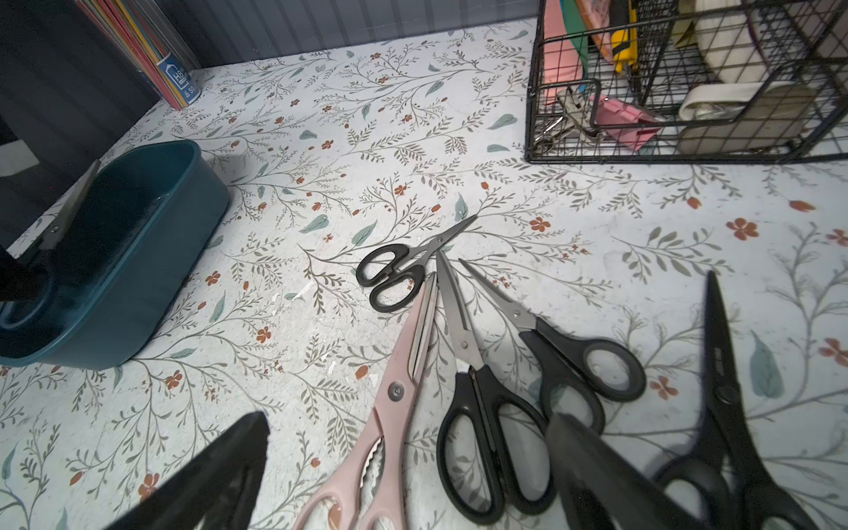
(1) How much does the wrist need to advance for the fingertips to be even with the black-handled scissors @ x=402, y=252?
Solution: about 7.1 inches
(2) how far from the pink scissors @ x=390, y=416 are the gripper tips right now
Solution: about 4.7 inches
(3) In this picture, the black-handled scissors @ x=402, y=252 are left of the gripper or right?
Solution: left
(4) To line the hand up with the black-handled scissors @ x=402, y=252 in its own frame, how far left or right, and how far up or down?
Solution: 0.4 inches left; 1.1 inches down
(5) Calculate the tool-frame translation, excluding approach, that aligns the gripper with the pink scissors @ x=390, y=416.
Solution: 0.6 inches left; 3.6 inches down
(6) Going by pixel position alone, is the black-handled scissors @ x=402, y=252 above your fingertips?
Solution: yes
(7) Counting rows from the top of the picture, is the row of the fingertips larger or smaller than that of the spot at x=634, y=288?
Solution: larger
